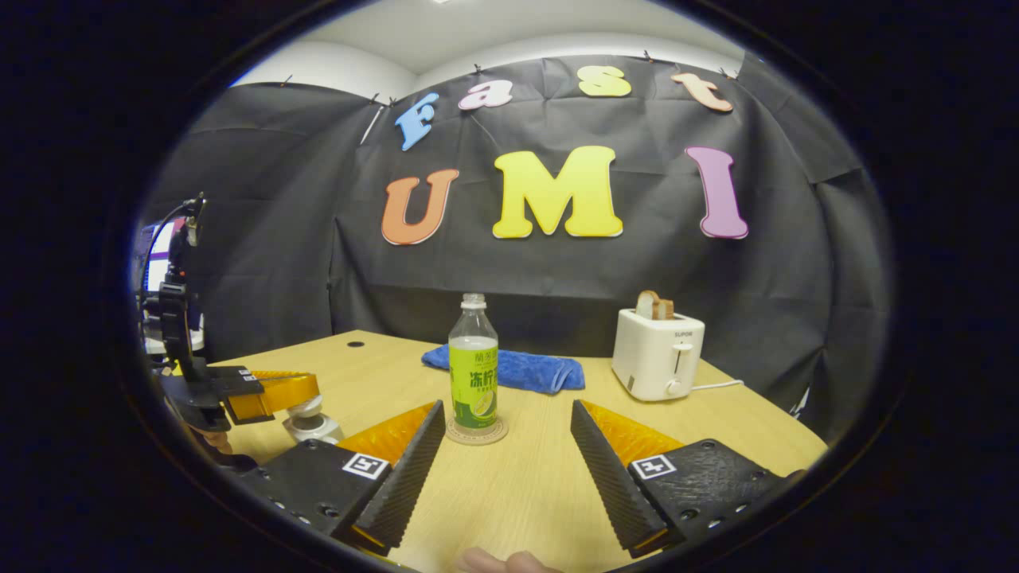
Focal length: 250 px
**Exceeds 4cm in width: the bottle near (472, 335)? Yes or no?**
yes

